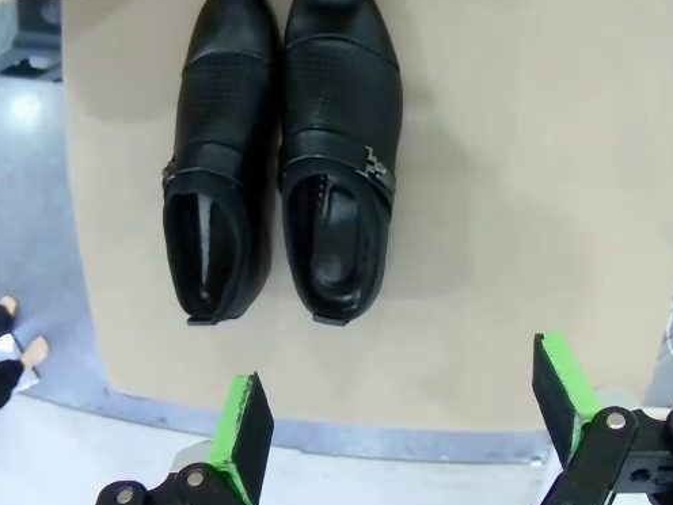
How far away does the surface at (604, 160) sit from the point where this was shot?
Approx. 37.8 cm
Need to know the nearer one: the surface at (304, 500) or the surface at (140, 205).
The surface at (140, 205)
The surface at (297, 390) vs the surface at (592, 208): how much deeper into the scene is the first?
Approx. 9.5 cm
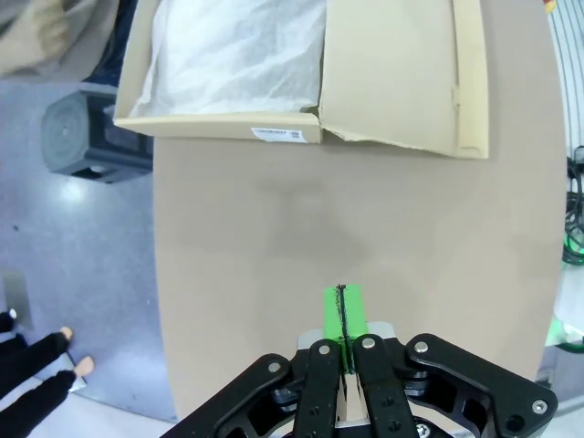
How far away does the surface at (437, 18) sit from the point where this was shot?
Approx. 35.7 cm
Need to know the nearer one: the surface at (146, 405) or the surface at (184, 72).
The surface at (184, 72)
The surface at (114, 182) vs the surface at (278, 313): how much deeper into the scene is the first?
Approx. 97.6 cm
